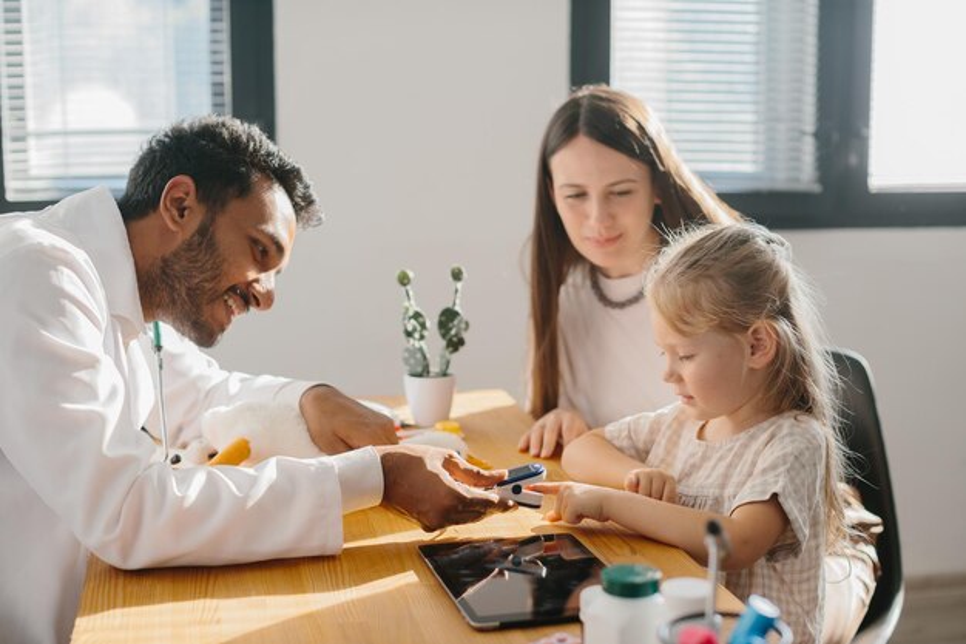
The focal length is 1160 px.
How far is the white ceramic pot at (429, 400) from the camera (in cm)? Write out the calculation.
Edges: (429, 376), (429, 427)
True size ≈ 8.9 cm
Apparent size = 427 − 376 = 51 px
Depth = focal length × true size / apparent size = 1160 × 8.9 / 51 = 202.4 cm
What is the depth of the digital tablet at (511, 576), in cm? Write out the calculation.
Edges: (436, 578), (605, 564)
True size ≈ 17.6 cm
Apparent size = √((605 − 436)² + (578 − 564)²) = 170 px
Depth = focal length × true size / apparent size = 1160 × 17.6 / 170 = 120.1 cm
